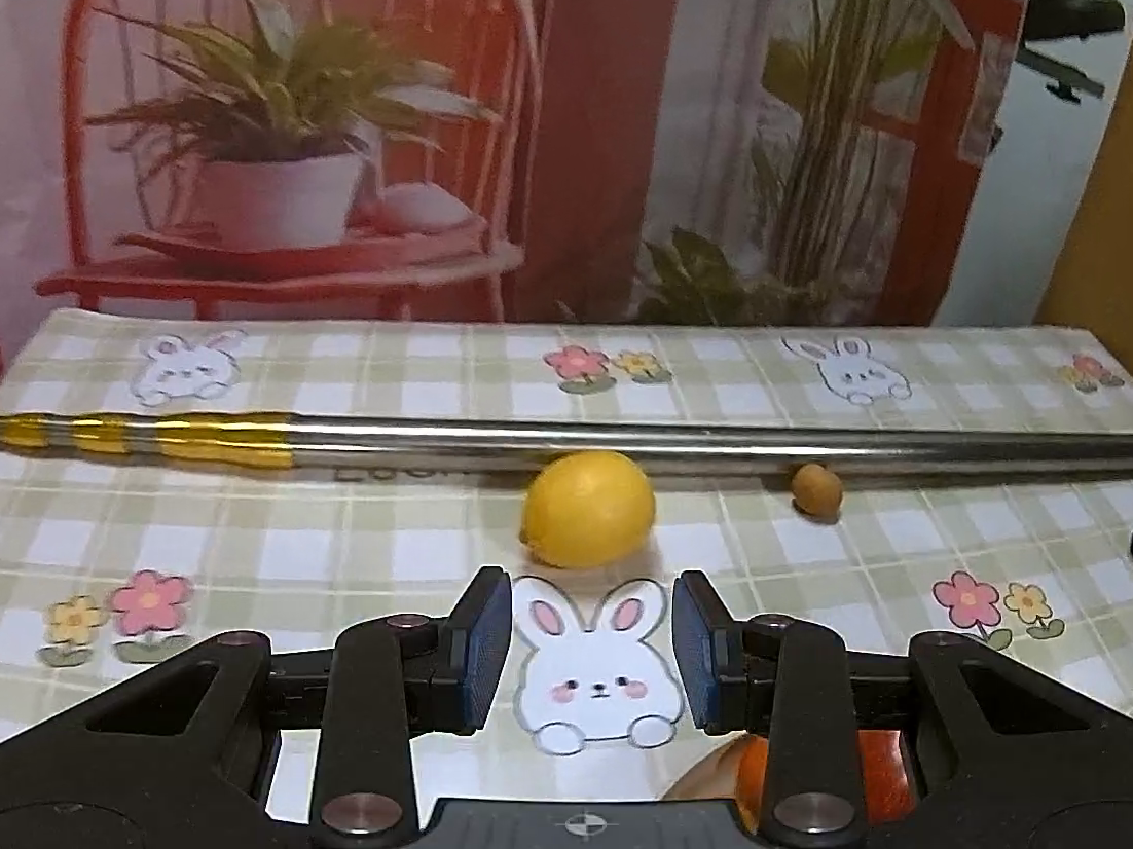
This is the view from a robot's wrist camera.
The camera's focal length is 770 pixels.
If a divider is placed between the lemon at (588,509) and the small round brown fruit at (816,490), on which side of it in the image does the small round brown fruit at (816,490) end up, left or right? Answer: right
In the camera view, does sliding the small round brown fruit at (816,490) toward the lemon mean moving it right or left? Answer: left
